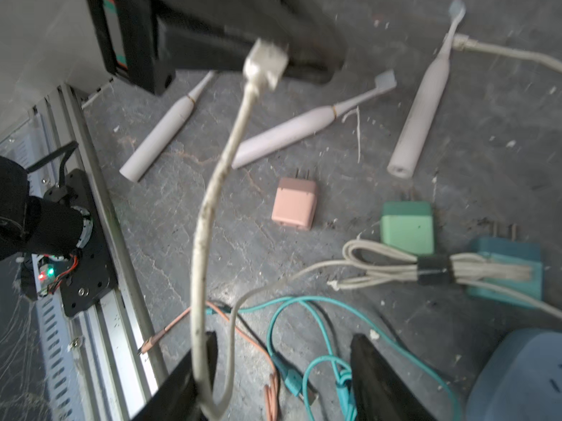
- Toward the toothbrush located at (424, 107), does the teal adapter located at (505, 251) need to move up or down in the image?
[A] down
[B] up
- B
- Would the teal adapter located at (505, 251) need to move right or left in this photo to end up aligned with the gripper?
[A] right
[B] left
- B
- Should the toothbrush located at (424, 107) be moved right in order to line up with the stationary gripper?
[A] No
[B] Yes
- A
